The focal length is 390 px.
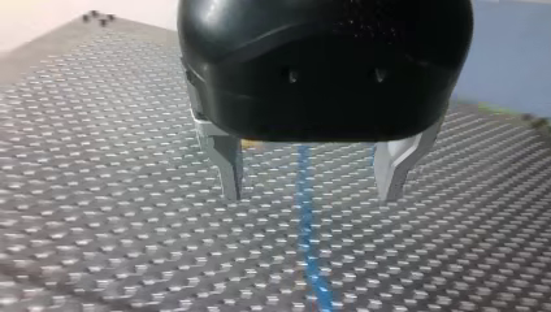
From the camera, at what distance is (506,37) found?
2.273 feet

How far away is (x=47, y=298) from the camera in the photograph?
26.6 cm

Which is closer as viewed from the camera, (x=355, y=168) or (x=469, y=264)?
(x=469, y=264)

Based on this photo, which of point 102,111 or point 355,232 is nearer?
point 355,232

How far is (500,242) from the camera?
406 mm

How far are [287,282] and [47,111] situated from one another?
331 millimetres

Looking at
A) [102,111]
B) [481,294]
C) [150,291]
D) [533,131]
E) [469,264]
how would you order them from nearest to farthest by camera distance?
[150,291] → [481,294] → [469,264] → [102,111] → [533,131]

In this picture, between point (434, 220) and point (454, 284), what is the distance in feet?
0.273

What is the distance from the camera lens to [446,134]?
1.923 feet

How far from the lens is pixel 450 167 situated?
510 mm

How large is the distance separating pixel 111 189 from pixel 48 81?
0.740 feet

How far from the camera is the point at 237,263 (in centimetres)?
32.0

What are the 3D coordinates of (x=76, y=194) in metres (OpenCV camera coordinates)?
(-0.178, 0.026, 0.349)

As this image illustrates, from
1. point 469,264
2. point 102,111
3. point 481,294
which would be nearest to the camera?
point 481,294

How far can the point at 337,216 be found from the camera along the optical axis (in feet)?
1.284

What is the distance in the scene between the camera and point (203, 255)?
1.049ft

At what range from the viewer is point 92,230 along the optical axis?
12.58 inches

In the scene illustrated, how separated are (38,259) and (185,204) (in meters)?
0.120

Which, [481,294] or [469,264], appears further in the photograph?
[469,264]

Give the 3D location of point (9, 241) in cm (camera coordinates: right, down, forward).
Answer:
(-20.2, 5.7, 29.7)

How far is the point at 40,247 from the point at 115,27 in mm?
483

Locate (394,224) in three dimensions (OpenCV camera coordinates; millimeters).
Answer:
(116, 59, 397)

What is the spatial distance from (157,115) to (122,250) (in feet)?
0.697
